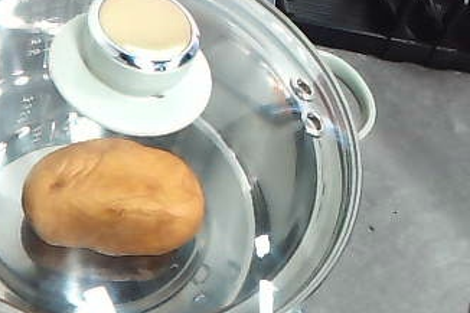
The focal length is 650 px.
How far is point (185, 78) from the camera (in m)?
0.280
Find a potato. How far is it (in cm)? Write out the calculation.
Location: (116, 196)
Endpoints: (23, 196), (204, 196)
Size in pixels = 204 - 23 = 181 px
Real size ≈ 9.3 cm
Depth = focal length * real size / size in pixels = 650 * 9.3 / 181 = 33.4 cm
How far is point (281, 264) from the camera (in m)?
0.305
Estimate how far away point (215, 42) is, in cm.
38.8
